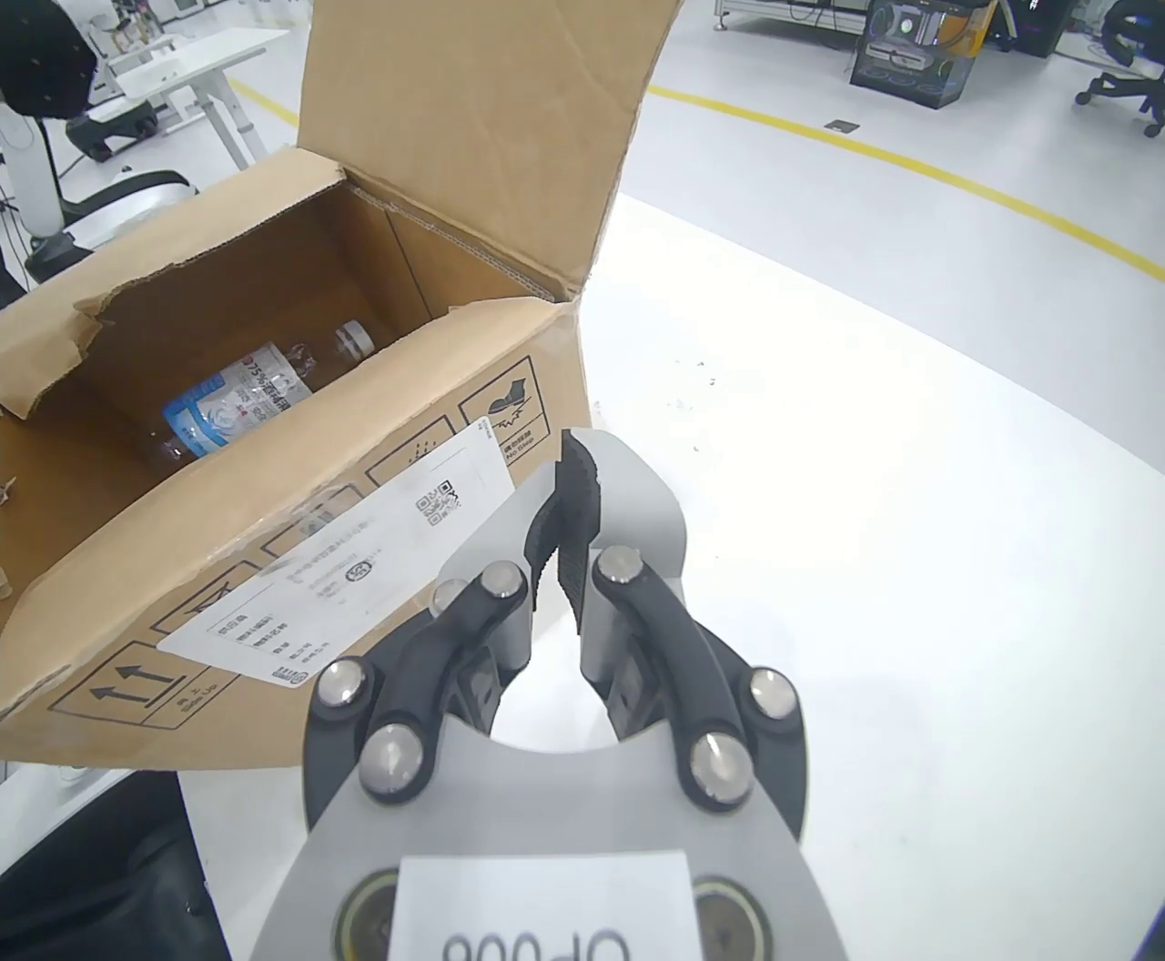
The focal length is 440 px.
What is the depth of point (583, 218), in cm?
15.3
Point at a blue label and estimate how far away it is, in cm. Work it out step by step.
Location: (238, 396)
Edge pixels: (176, 436), (291, 367)
Size in the image = √((291 - 176)² + (436 - 367)²) = 134 px
True size ≈ 8.4 cm
Distance from the camera = focal length × true size / size in the image = 440 × 8.4 / 134 = 27.6 cm
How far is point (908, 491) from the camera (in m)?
0.269
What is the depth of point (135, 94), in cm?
125.8
